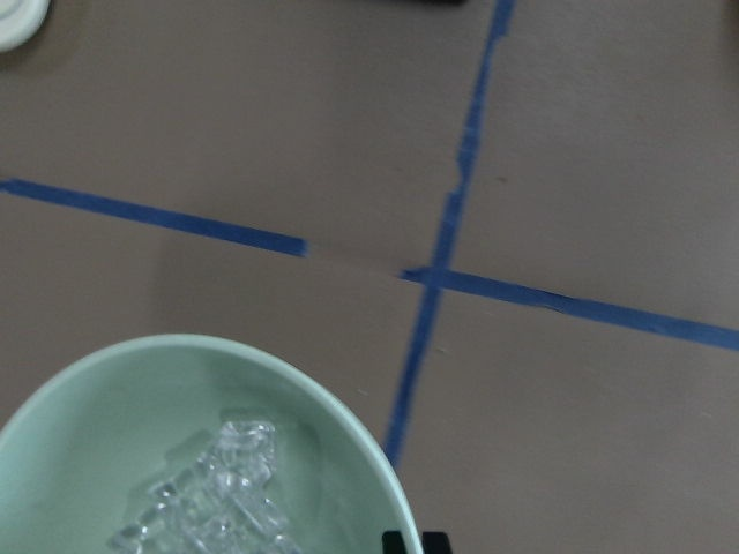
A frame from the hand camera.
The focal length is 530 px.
**Distance of the surface at x=195, y=232 from the lens in cm? Answer in JSON.**
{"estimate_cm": 29.9}

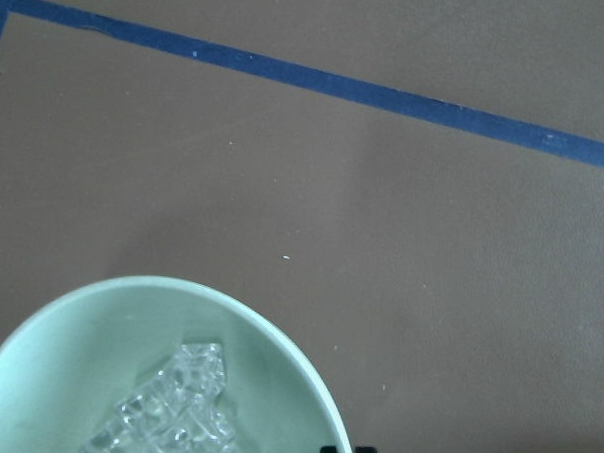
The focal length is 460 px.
**Distance of the surface at x=581, y=8 from the lens in cm? Answer in JSON.**
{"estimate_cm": 19.4}

